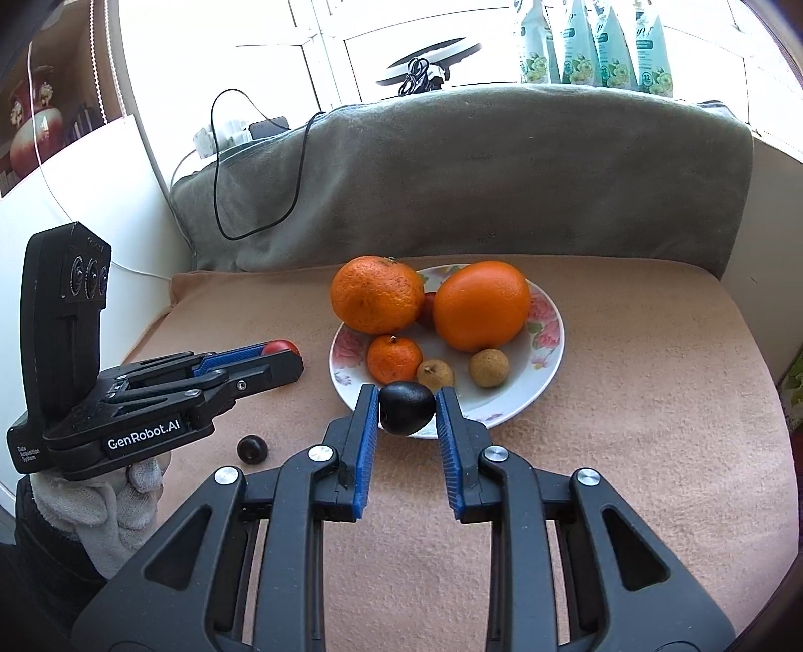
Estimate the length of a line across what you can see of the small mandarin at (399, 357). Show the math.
Actual size ≈ 4.1 cm
Edges: (366, 362), (422, 355)
Apparent size = √((422 − 366)² + (362 − 355)²) = 56 px
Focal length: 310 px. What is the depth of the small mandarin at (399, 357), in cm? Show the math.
Distance from the camera = focal length × actual size ÷ apparent size = 310 × 4.1 ÷ 56 = 22.7 cm
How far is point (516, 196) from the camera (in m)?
0.264
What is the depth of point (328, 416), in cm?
22.9
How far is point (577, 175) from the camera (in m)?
0.228
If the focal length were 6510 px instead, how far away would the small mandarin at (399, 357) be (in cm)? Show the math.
Distance from the camera = focal length × actual size ÷ apparent size = 6510 × 4.1 ÷ 56 = 476.6 cm
